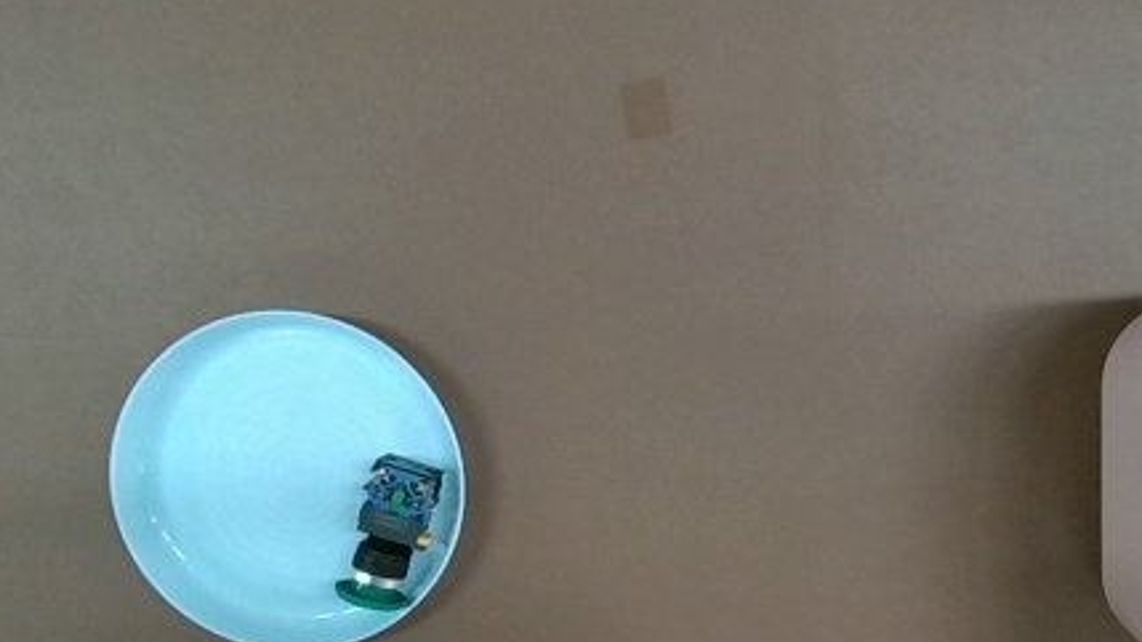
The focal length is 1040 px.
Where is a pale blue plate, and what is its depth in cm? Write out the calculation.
Position in the image: (251, 435)
Endpoints: (110, 482), (464, 482)
Apparent size = 464 - 110 = 354 px
Physical size ≈ 18.6 cm
Depth = focal length × physical size / apparent size = 1040 × 18.6 / 354 = 54.6 cm
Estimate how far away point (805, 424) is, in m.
0.57
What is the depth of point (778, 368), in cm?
57.0
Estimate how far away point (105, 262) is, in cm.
54.4
